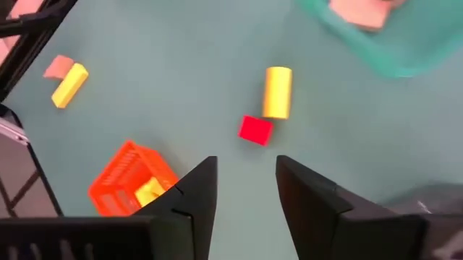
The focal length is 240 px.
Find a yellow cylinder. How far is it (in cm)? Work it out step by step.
Location: (278, 78)
Edges: (276, 117), (279, 66)
Size in pixels = √((279 − 276)² + (117 − 66)²) = 51 px
Physical size ≈ 6.1 cm
Distance = focal length × physical size / size in pixels = 240 × 6.1 / 51 = 28.7 cm
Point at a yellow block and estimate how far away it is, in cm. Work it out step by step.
Location: (77, 74)
Edges: (62, 80), (77, 91)
Size in pixels = √((77 − 62)² + (91 − 80)²) = 19 px
Physical size ≈ 3.5 cm
Distance = focal length × physical size / size in pixels = 240 × 3.5 / 19 = 44.2 cm
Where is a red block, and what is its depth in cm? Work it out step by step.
Location: (256, 127)
Edges: (241, 126), (270, 134)
Size in pixels = √((270 − 241)² + (134 − 126)²) = 30 px
Physical size ≈ 3.8 cm
Distance = focal length × physical size / size in pixels = 240 × 3.8 / 30 = 30.4 cm
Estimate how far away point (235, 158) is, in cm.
32.2
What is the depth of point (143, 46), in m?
0.40
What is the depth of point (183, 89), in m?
0.36
